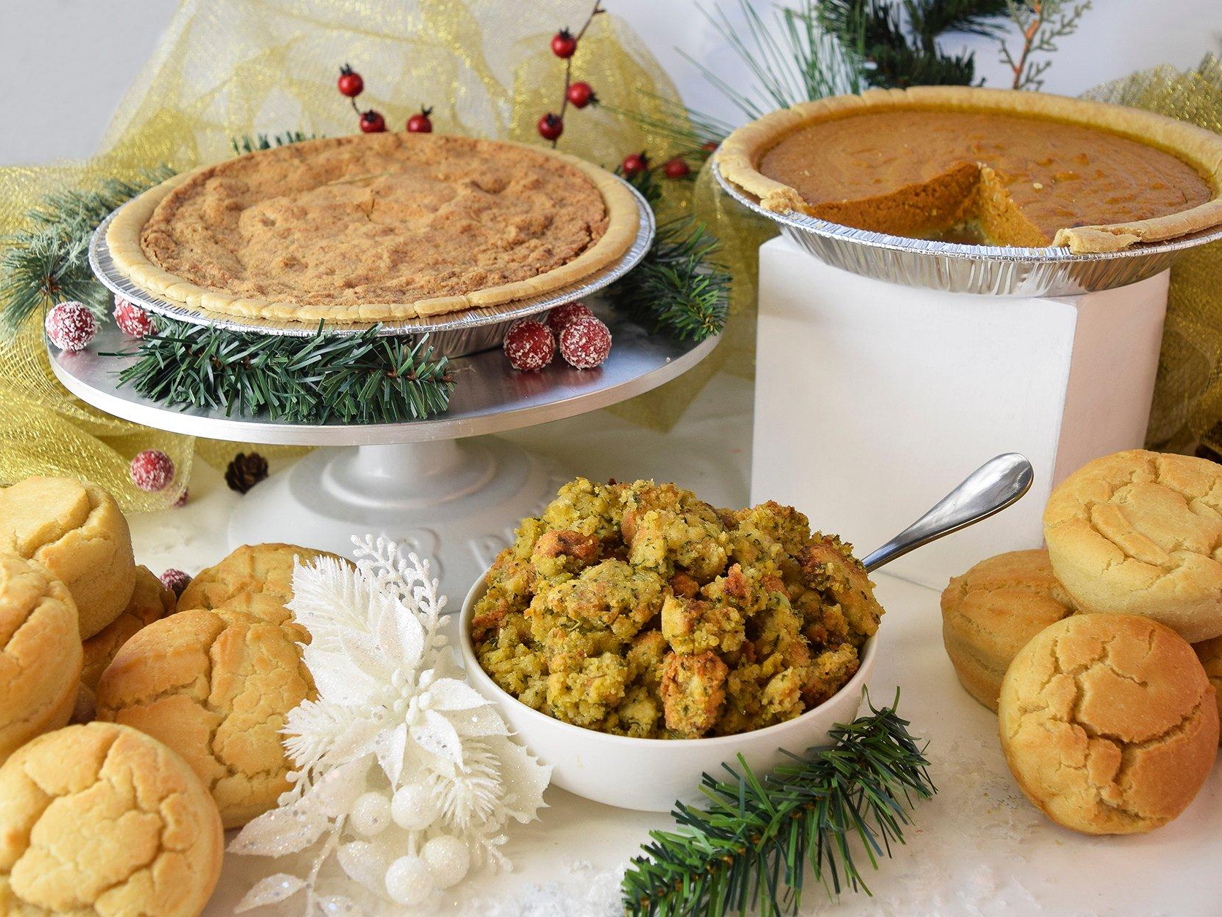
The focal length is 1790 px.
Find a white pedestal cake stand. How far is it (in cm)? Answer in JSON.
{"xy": [406, 458], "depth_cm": 84.7}
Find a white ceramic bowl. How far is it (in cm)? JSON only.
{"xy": [654, 756], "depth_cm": 61.5}
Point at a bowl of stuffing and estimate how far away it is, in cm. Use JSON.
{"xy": [678, 635], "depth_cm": 61.7}
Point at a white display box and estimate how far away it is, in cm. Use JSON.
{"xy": [938, 398], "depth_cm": 77.7}
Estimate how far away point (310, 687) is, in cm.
65.1
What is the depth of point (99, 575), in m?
0.667
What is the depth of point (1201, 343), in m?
0.849
